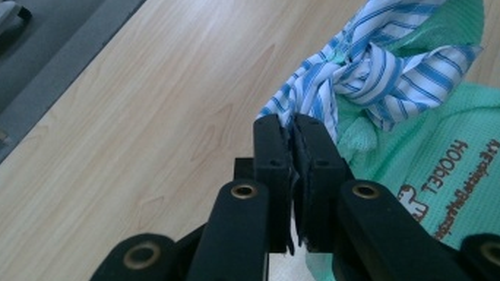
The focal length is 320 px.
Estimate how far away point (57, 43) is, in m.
1.289
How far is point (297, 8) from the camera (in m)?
0.315
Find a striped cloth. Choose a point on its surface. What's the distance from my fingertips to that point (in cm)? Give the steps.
Where the fingertips would meet: pixel (280, 144), depth ≈ 11.4 cm
Striped cloth: pixel (395, 85), depth ≈ 13.1 cm
Forward = object depth − fingertip depth = 13.1 − 11.4 = 1.7 cm
Right of the fingertips ≈ 4.9 cm
Down from the fingertips ≈ -2.3 cm
Total distance = √(forward² + right² + down²) = √(1.7² + 4.9² + (-2.3)²) = 5.7 cm
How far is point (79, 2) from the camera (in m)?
1.371
